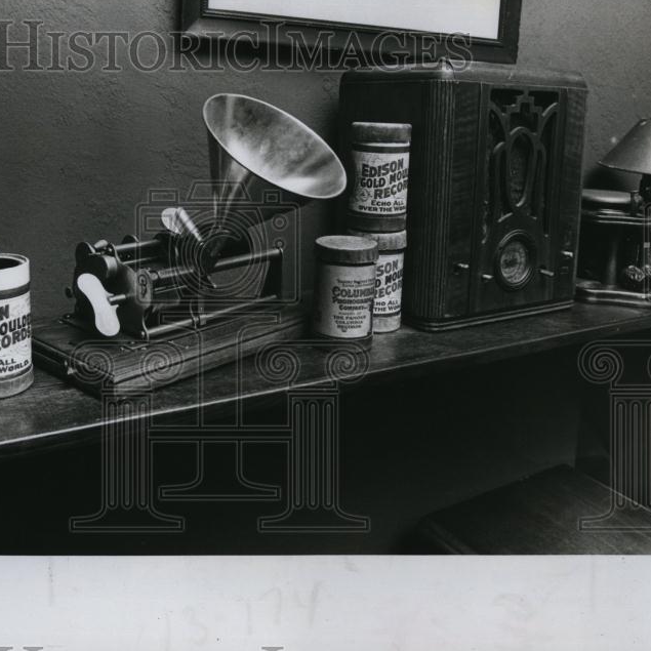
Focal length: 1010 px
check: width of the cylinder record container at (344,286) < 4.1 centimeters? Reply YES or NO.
NO
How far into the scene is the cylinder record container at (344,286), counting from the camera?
115.6 centimeters
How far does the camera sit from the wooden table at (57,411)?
97.1 centimeters
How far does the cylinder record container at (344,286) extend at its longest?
11.7 centimeters
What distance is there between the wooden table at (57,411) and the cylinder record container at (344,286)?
37.2 centimeters
